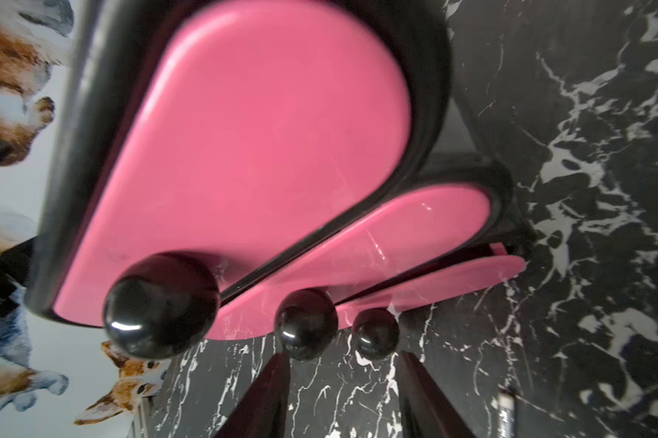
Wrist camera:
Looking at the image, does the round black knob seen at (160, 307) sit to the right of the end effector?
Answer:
no
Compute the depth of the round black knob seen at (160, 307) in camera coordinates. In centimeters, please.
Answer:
6.8
